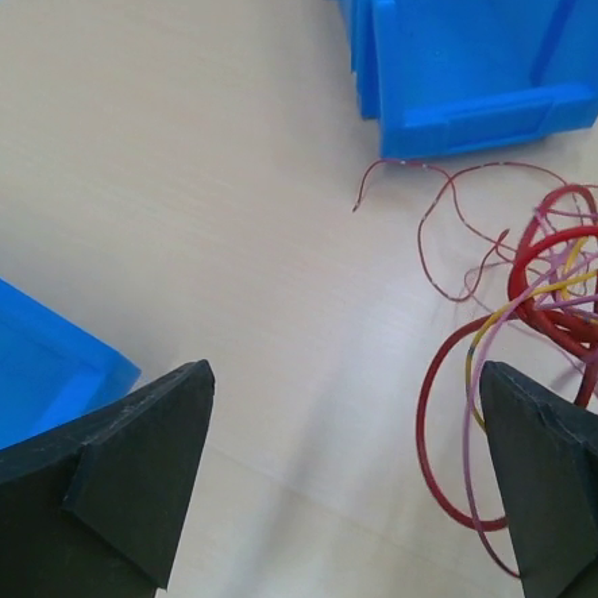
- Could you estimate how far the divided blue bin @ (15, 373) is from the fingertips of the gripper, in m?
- 0.254 m
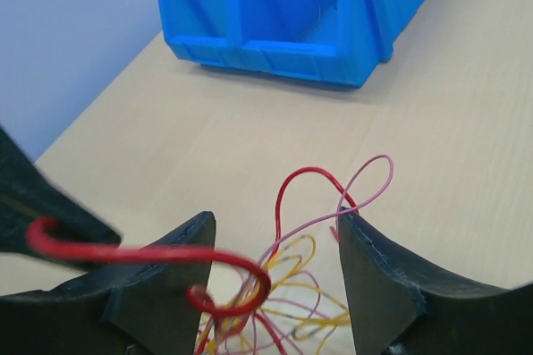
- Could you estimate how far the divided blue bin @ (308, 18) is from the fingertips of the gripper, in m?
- 0.385 m
